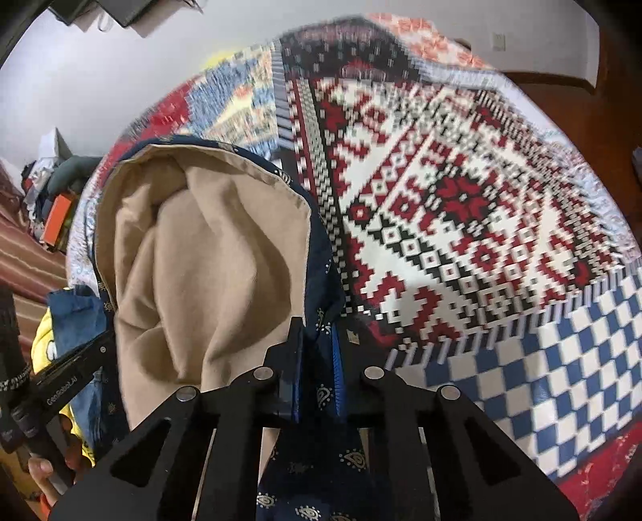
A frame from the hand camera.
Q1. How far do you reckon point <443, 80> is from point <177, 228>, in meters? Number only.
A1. 0.266

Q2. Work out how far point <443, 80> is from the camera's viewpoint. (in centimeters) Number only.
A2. 16.8

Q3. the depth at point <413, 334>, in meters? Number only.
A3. 0.114

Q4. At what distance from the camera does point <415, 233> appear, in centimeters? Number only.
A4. 13.3

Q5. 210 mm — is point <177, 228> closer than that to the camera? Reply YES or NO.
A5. YES.

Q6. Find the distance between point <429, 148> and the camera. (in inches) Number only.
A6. 5.8

